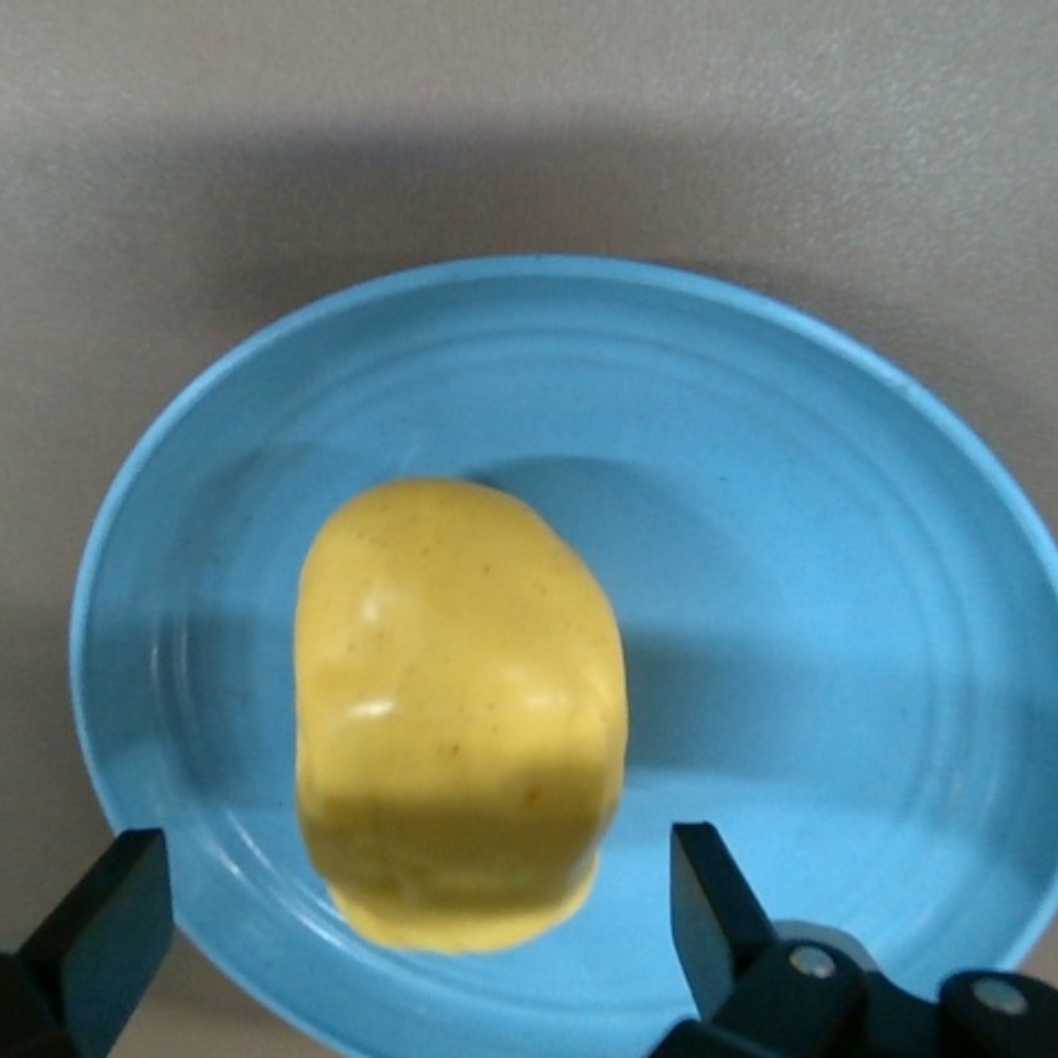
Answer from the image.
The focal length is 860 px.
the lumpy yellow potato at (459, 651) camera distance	14.3cm.
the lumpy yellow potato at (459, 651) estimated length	8.9cm.
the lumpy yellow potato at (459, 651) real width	5.8cm.
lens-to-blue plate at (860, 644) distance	16.5cm.
